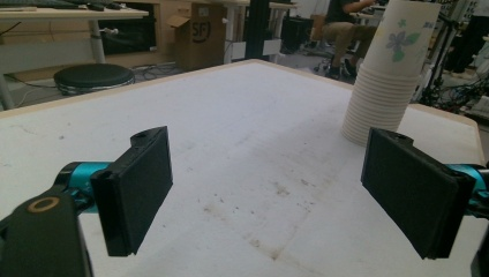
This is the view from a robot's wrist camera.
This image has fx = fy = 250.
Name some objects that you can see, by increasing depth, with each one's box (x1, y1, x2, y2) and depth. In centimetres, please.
- stacked paper cups: [341, 0, 441, 145]; 30.1 cm
- black round stool: [53, 63, 135, 96]; 103.6 cm
- brown cardboard box: [167, 2, 226, 70]; 241.8 cm
- brown cardboard box: [310, 15, 325, 42]; 349.8 cm

